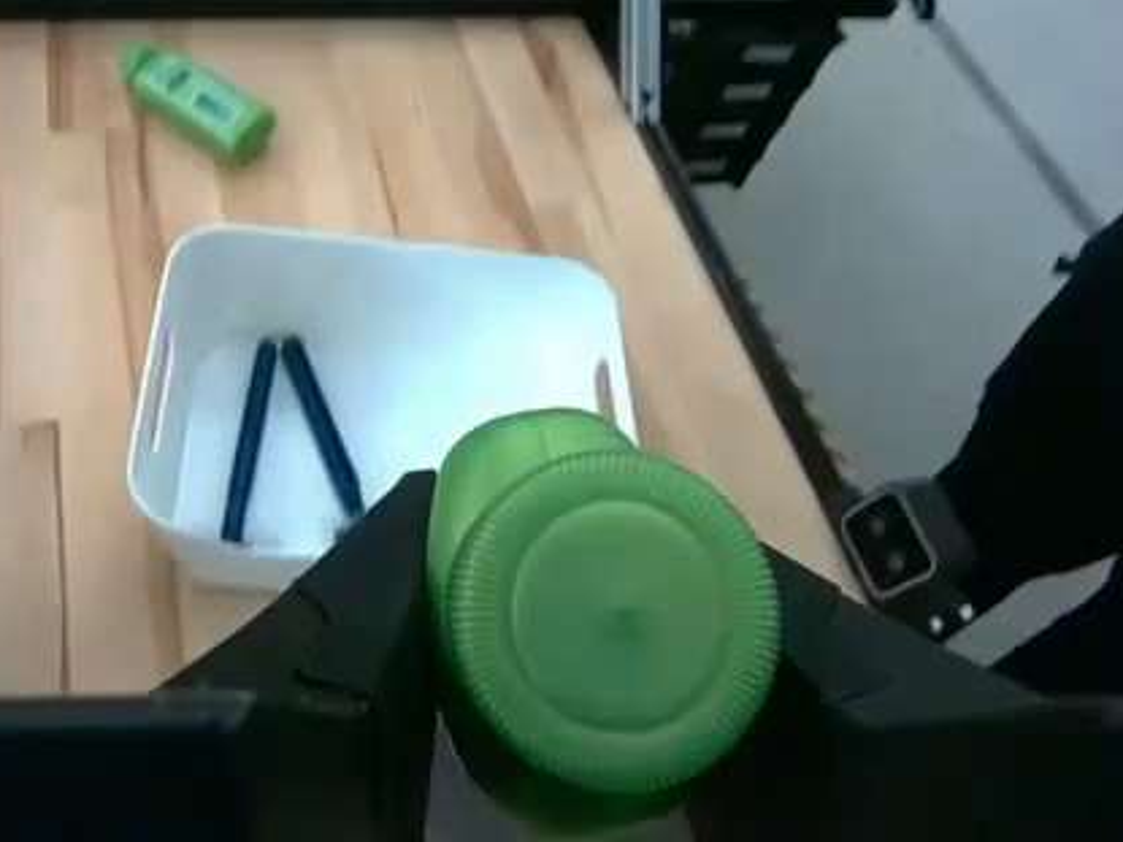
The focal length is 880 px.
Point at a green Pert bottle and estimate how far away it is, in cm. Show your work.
Pixel: (201, 106)
Opposite edges: (122, 58), (266, 144)
Size in the image = √((266 − 122)² + (144 − 58)²) = 168 px
Real size ≈ 9.9 cm
Distance from the camera = focal length × real size ÷ size in the image = 880 × 9.9 ÷ 168 = 51.9 cm
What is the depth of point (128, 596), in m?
0.363
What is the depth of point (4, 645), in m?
0.344
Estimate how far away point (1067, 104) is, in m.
2.321
